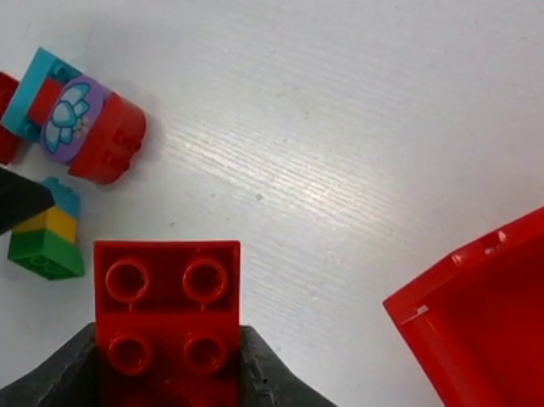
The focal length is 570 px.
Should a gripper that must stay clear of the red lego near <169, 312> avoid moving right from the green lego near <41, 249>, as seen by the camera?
yes
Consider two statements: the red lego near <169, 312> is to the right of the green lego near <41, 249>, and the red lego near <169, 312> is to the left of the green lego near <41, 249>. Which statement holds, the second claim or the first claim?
the first claim
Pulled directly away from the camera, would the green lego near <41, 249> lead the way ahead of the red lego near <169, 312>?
yes
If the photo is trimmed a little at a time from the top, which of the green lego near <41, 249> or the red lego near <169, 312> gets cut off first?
the green lego
